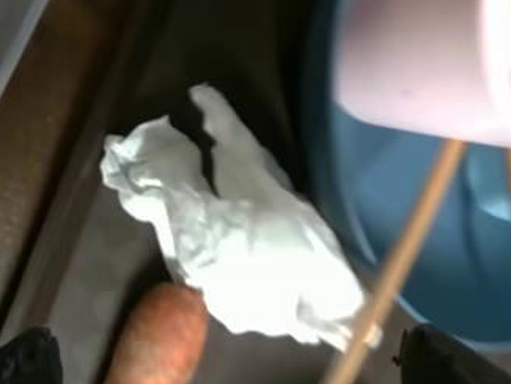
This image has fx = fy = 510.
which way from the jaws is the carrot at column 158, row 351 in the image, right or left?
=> Left.
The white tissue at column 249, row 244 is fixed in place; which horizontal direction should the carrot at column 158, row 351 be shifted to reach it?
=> Right.
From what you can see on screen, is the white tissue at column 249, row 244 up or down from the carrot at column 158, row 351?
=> Up.
